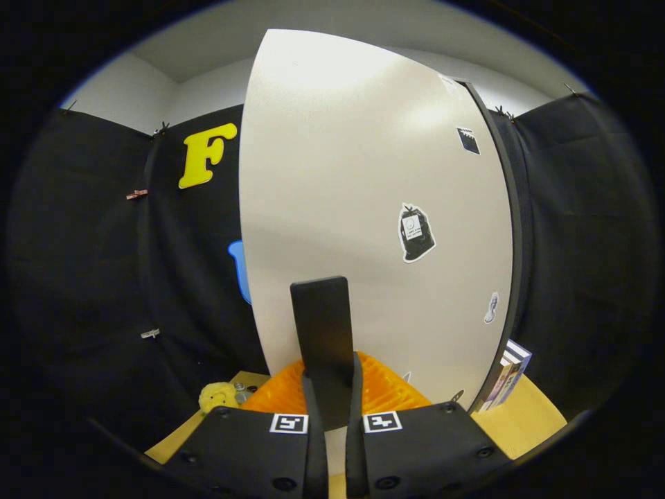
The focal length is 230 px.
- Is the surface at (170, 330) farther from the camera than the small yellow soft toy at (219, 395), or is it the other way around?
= surface at (170, 330)
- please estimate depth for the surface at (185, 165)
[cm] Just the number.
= 76.2
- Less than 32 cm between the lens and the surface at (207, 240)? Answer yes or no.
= no
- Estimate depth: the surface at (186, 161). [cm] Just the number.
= 76.0
